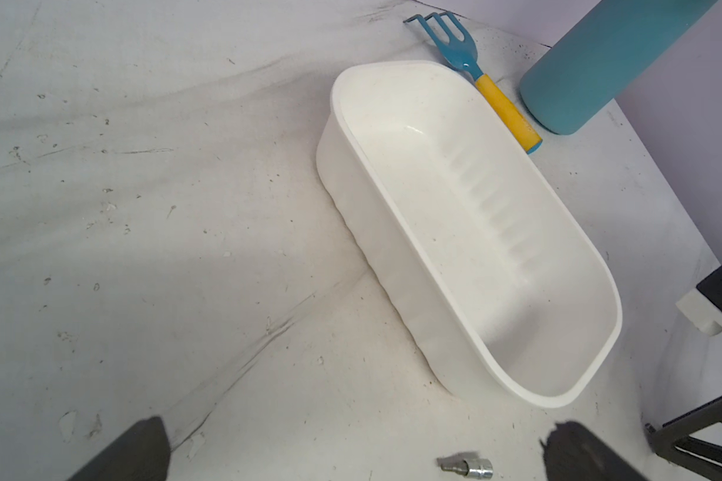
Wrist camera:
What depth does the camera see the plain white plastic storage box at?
34.5 centimeters.
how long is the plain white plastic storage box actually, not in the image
24.4 centimeters.
